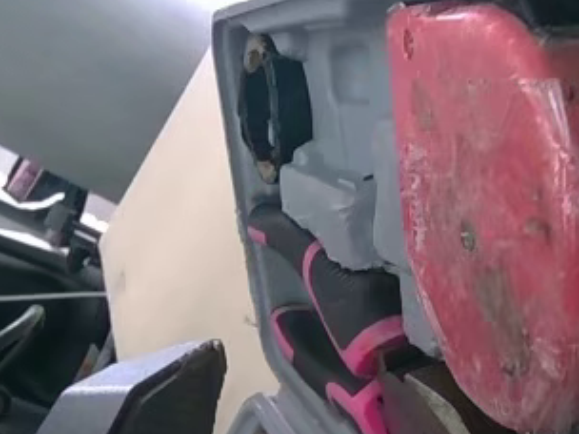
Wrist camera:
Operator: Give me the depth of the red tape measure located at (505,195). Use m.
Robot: 0.089 m
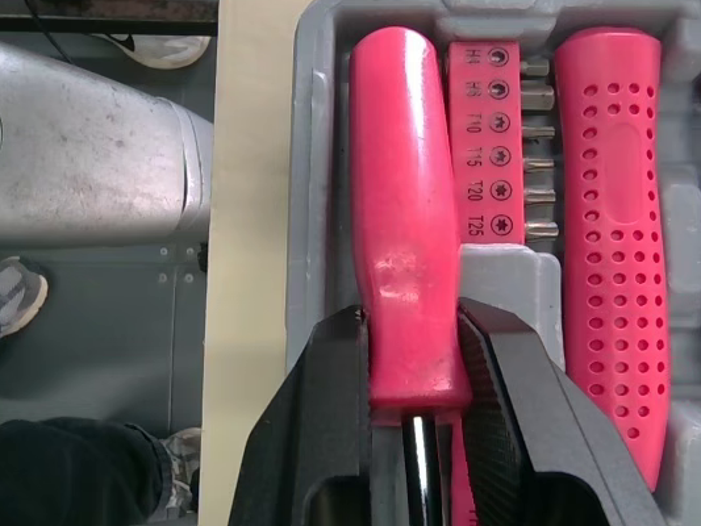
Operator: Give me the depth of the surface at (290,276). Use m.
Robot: 0.110 m
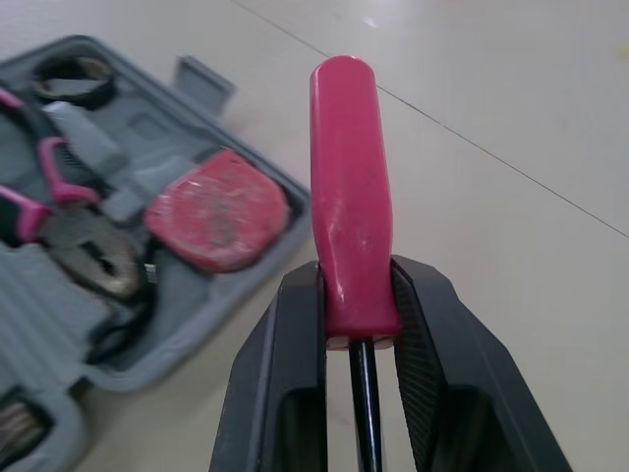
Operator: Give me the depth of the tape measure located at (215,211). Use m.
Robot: 0.173 m
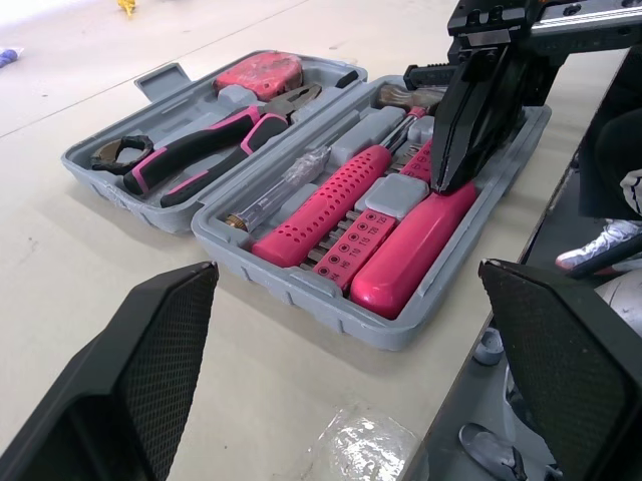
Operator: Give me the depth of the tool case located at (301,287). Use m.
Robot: 0.152 m
